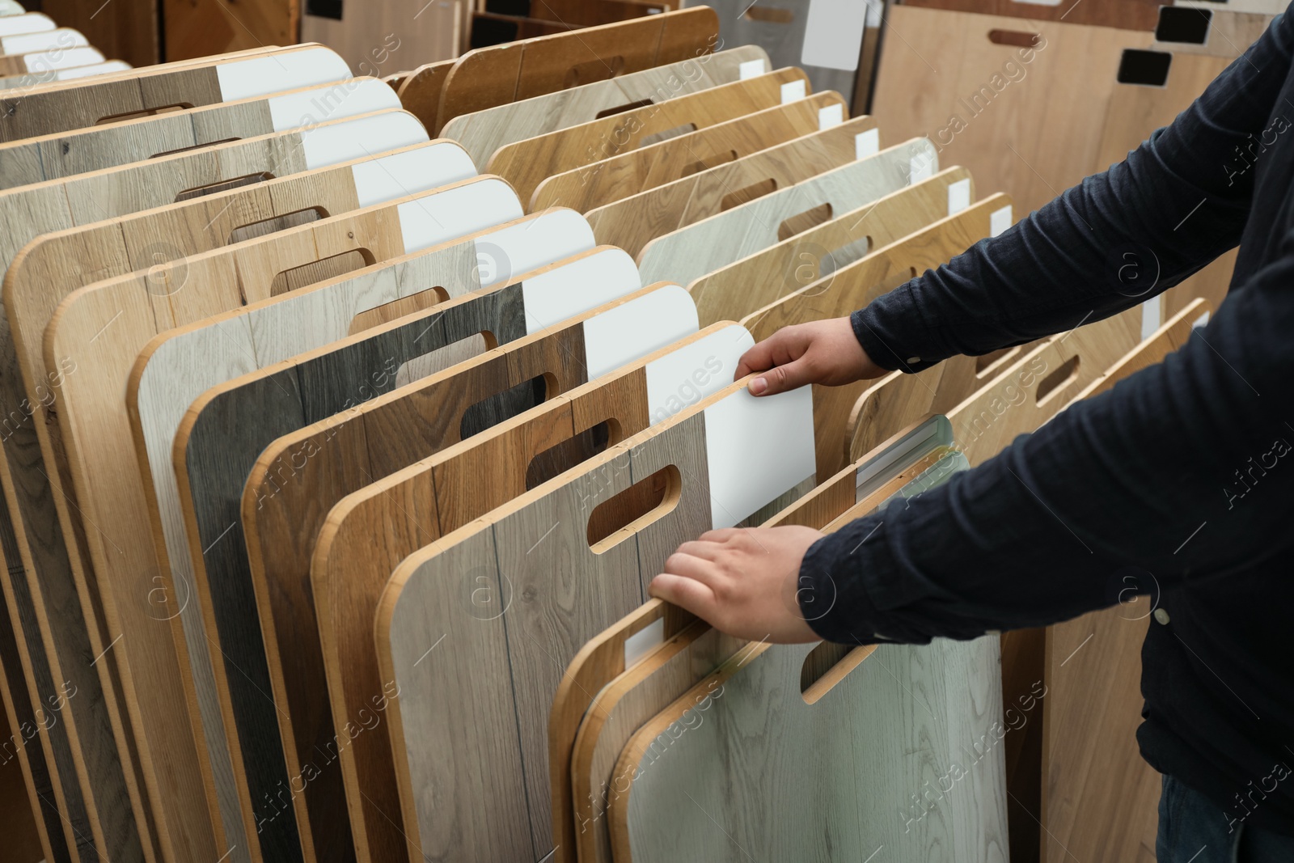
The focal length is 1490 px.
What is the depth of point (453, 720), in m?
1.005
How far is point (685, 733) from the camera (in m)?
0.984
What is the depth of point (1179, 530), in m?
0.859
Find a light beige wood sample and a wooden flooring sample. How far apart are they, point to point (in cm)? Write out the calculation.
Light beige wood sample: pixel (640, 129), depth ≈ 161.9 cm
Wooden flooring sample: pixel (598, 101), depth ≈ 168.7 cm
Gap in the image plane ≈ 6.6 cm
Depth gap = 168.7 - 161.9 = 6.8 cm
Total distance = √(gap in the image plane² + depth gap²) = √(6.6² + 6.8²) = 9.5 cm
